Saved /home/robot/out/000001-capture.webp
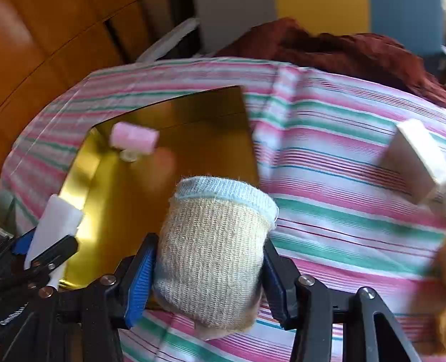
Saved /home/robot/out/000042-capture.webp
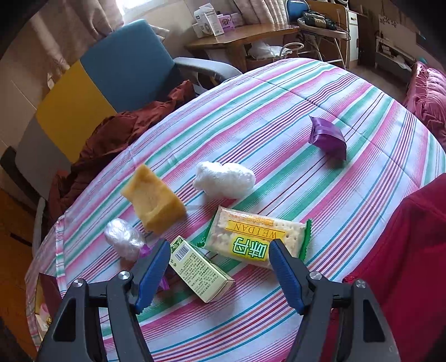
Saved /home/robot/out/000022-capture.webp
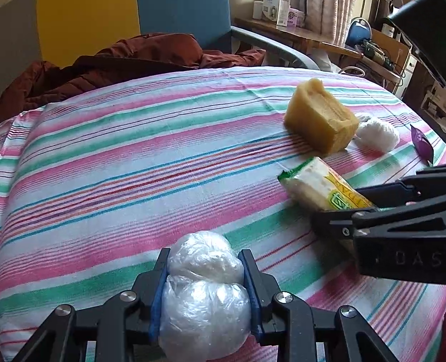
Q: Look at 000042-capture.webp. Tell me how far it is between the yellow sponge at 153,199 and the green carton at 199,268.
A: Approximately 3.8 inches.
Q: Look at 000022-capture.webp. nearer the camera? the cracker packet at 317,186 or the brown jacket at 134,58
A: The cracker packet.
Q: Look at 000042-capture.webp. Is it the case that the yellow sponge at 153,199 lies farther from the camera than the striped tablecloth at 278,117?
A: No.
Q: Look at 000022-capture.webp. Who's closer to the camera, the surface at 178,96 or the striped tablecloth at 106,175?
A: The striped tablecloth at 106,175.
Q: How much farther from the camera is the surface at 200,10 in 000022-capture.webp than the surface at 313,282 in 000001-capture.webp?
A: 23.1 inches.
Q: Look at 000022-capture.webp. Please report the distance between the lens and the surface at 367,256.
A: Approximately 2.9 inches.
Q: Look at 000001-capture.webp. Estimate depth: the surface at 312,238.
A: Approximately 8.1 inches.
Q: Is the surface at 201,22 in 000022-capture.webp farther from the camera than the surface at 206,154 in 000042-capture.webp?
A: Yes.
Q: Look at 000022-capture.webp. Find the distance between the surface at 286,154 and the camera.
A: Approximately 8.0 inches.
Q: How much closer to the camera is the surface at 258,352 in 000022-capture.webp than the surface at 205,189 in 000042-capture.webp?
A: 4.4 inches.
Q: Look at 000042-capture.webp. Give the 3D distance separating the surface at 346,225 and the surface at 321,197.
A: Approximately 1.7 inches.
